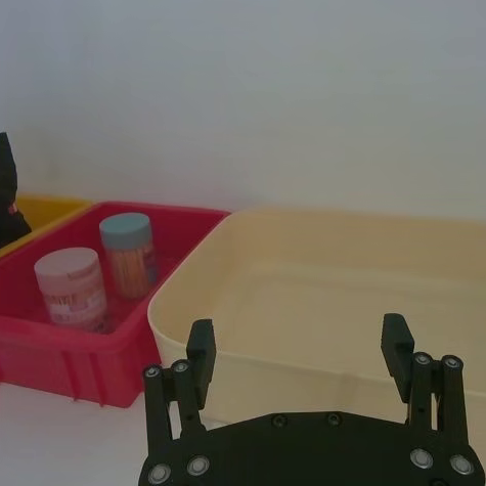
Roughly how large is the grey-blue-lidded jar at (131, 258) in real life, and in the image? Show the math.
Physical size ≈ 8.3 cm
Edge pixels: (122, 214), (139, 296)
Apparent size = √((139 - 122)² + (296 - 214)²) = 84 px
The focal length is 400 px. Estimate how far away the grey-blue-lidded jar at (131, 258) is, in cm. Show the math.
Depth = focal length · physical size / apparent size = 400 · 8.3 / 84 = 39.5 cm
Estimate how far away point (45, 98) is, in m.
0.469
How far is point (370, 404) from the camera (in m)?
0.207
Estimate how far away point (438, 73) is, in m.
0.339
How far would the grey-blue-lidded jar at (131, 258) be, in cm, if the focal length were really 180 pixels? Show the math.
Depth = focal length · physical size / apparent size = 180 · 8.3 / 84 = 17.8 cm
